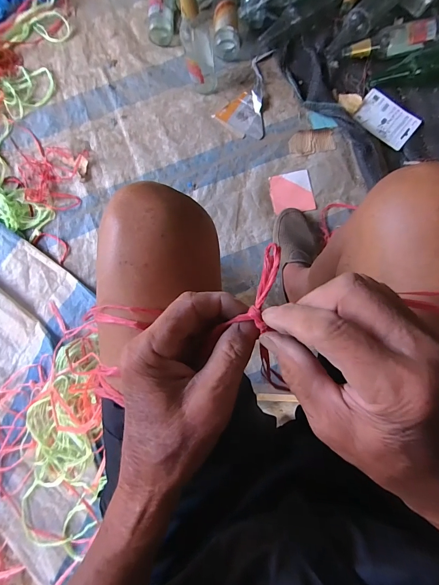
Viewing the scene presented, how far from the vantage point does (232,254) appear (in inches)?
31.03

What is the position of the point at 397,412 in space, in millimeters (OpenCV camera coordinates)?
(84, 56, 147)

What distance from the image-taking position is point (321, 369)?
0.185 meters

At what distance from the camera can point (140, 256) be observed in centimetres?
24.9

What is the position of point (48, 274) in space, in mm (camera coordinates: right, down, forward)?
(-445, -49, 824)

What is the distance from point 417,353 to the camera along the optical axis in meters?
0.156

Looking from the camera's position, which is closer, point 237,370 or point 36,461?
point 237,370

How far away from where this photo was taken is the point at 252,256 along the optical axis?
78.4 centimetres

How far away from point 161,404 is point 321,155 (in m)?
0.813

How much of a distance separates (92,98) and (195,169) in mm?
384

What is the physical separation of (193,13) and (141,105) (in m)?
0.283

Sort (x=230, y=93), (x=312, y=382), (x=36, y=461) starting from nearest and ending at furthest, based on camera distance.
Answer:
(x=312, y=382)
(x=36, y=461)
(x=230, y=93)

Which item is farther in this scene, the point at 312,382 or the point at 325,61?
the point at 325,61

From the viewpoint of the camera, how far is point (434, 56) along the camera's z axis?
80.5cm

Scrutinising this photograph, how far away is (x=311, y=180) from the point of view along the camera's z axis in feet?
2.604

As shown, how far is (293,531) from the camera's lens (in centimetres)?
26.4

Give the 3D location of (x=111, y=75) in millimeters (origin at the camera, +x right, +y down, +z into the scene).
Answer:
(-316, -640, 895)

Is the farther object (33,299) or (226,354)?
(33,299)

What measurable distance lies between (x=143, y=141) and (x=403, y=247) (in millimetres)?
801

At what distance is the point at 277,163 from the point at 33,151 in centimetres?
68.6

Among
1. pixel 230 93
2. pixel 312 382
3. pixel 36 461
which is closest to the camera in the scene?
pixel 312 382

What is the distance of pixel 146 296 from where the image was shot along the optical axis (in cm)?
25.3

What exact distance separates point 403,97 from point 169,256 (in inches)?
37.80
